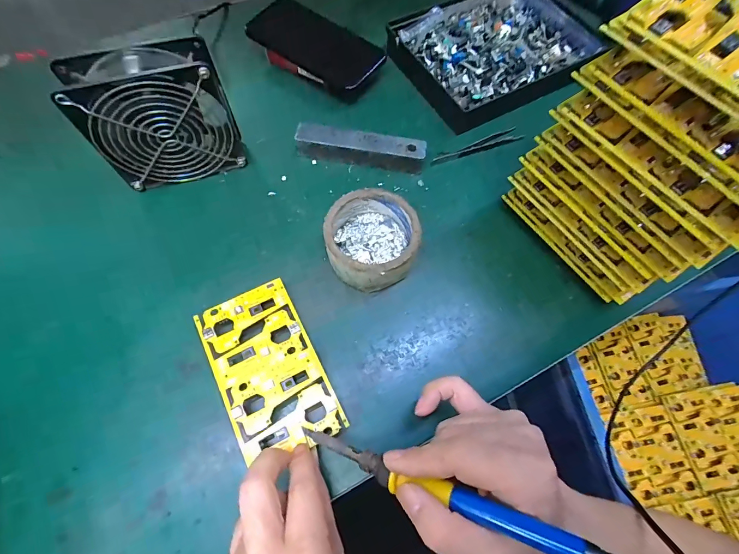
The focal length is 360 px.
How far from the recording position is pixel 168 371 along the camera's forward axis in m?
0.312

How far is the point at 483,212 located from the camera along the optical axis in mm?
386

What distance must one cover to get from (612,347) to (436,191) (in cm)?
52.1

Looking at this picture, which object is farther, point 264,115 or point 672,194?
point 264,115

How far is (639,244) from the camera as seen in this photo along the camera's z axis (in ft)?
0.904

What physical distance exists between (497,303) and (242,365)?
9.30 inches

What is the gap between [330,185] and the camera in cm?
38.9

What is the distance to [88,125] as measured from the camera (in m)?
0.296

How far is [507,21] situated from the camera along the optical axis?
0.466m

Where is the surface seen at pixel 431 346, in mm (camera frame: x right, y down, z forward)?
(56, 63, 326)

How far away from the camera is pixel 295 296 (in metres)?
0.338

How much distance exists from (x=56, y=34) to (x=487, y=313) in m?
2.160

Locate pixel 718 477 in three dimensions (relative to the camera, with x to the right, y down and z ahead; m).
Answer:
(0.548, 0.316, 0.566)

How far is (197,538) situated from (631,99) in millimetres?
412

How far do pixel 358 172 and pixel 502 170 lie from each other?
16.2 centimetres

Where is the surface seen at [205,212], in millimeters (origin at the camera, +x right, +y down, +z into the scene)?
(-169, -66, 372)

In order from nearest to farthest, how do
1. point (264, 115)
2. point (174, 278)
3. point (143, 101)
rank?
point (143, 101) < point (174, 278) < point (264, 115)

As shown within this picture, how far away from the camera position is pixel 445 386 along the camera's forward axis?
0.868 feet

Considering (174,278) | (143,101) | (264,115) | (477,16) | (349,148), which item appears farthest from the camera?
(477,16)

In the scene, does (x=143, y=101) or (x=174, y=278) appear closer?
(x=143, y=101)

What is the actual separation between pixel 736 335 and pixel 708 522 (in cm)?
34.9

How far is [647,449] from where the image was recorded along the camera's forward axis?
22.87 inches

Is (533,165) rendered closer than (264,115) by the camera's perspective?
Yes
